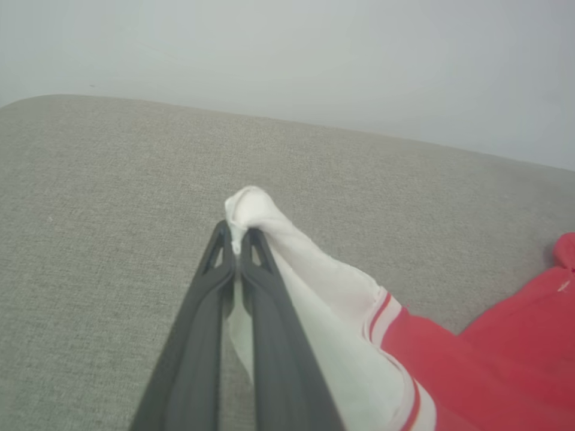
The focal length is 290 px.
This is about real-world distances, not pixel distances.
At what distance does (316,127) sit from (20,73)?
0.638 m

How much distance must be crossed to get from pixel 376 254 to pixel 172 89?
53.0cm

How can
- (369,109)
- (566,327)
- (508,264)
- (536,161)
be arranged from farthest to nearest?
(536,161) > (369,109) > (508,264) > (566,327)

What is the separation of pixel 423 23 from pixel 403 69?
0.078 metres

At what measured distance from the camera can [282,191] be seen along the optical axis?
0.302 meters

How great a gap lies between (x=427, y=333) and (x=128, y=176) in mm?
286

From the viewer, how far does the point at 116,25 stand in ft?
1.609

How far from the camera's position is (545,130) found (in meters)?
0.662

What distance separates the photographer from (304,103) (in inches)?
23.83

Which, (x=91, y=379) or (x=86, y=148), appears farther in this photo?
(x=86, y=148)

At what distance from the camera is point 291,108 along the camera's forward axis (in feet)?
2.005

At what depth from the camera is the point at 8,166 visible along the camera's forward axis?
10.10 inches

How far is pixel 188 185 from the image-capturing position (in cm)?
28.3

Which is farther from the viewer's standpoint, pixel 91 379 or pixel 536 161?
pixel 536 161

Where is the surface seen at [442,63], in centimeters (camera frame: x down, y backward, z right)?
(-28.1, -56.2, 28.5)

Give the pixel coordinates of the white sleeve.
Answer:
[313,281]

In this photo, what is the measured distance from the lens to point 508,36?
0.533 m

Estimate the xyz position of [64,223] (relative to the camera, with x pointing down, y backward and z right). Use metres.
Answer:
(0.007, -0.222, -0.184)
